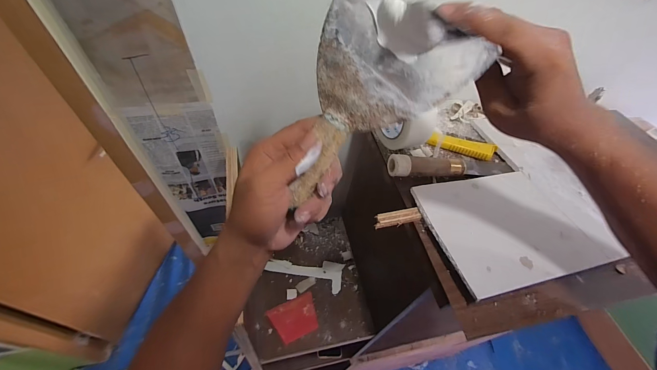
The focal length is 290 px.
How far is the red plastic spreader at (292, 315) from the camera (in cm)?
65.6
